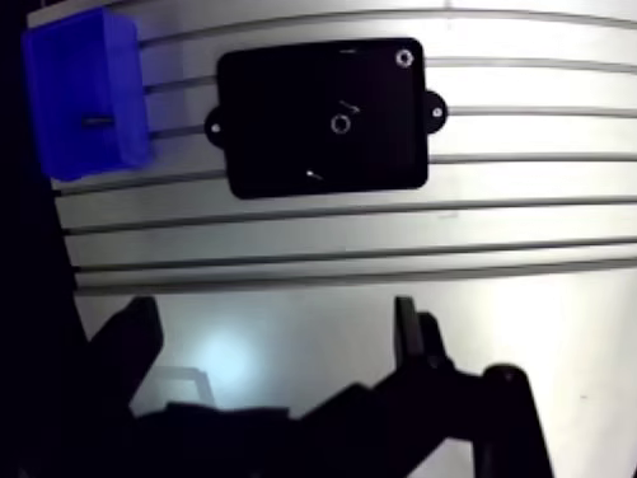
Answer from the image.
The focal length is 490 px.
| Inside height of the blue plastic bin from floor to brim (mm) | 72mm |
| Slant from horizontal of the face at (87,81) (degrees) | 5° |
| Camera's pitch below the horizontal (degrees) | 71° |
